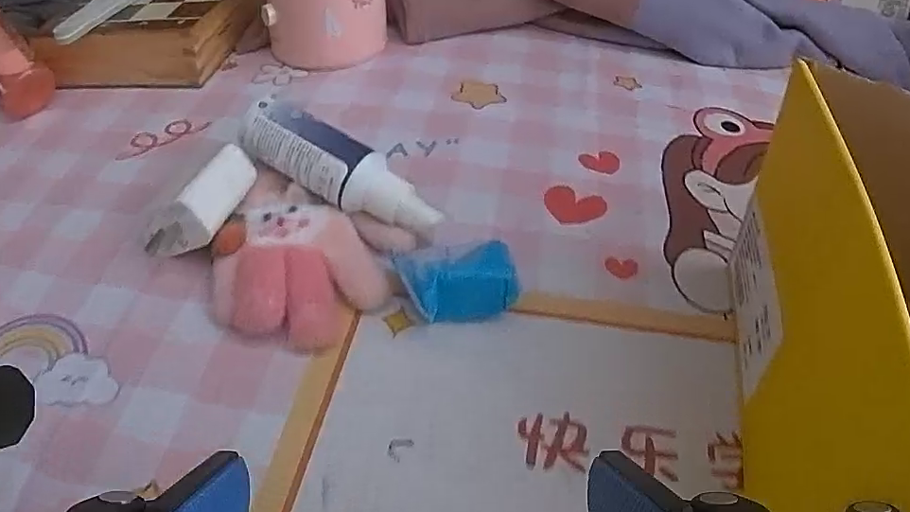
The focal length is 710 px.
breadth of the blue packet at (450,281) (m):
0.03
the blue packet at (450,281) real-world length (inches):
2
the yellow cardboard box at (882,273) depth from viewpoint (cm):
16
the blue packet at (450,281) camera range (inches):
12
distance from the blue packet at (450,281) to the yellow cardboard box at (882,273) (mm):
176
